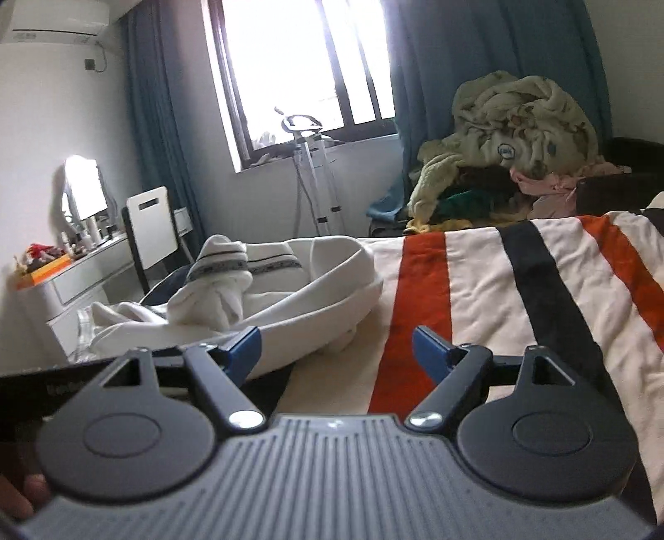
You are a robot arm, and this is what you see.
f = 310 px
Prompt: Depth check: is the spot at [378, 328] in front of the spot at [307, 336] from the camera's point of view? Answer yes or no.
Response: No.

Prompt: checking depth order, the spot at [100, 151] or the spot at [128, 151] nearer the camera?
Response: The spot at [100, 151].

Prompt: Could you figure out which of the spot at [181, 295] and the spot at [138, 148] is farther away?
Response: The spot at [138, 148].

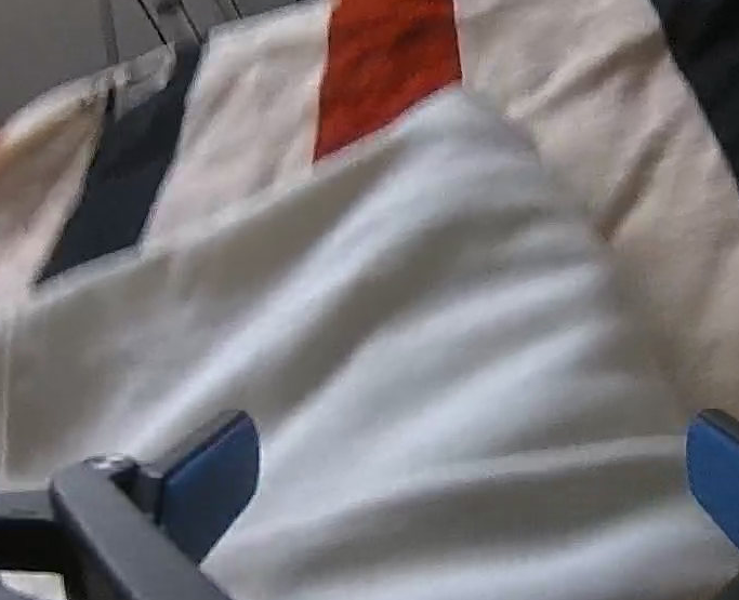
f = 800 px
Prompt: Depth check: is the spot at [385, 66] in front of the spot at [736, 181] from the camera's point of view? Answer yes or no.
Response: No.

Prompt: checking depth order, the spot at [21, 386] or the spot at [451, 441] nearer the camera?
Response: The spot at [451, 441].

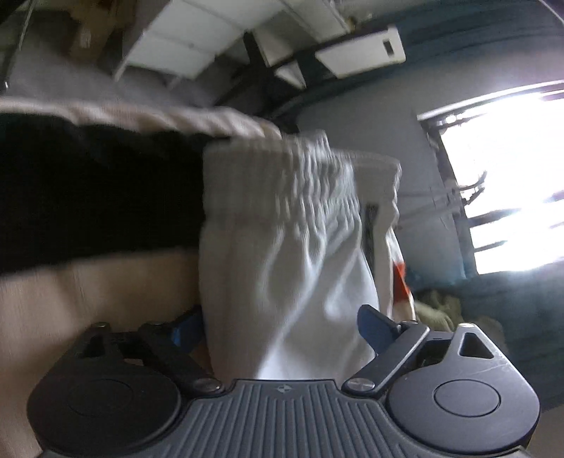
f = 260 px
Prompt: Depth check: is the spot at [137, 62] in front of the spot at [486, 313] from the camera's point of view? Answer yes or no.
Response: Yes.

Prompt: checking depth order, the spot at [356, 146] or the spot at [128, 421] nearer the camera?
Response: The spot at [128, 421].

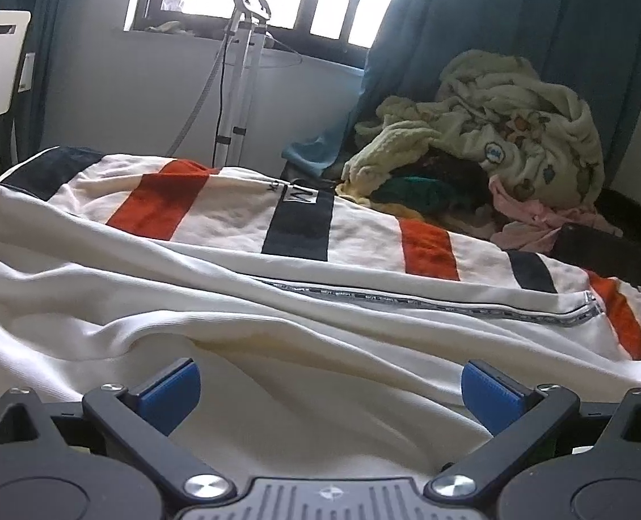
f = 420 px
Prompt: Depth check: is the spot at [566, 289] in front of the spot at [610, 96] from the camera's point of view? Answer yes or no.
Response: Yes.

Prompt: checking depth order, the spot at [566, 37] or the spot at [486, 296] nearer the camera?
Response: The spot at [486, 296].

